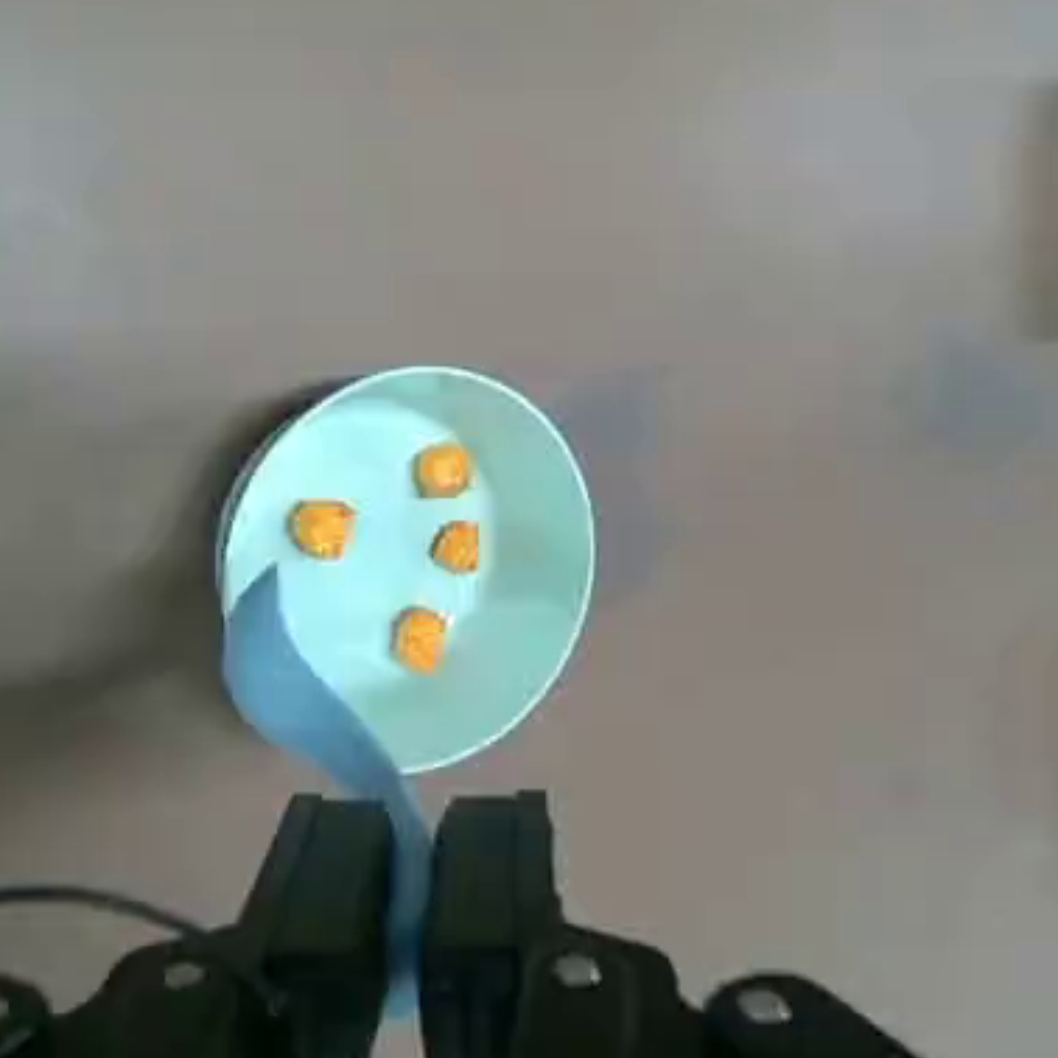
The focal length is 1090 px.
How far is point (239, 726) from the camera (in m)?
0.34
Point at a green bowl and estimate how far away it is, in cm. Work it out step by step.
Location: (351, 449)
Edges: (287, 427), (561, 671)
Size in the image = √((561 - 287)² + (671 - 427)²) = 367 px
Real size ≈ 11.4 cm
Depth = focal length · real size / size in the image = 1090 · 11.4 / 367 = 33.9 cm
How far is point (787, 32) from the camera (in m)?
0.41
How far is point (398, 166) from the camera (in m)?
0.34
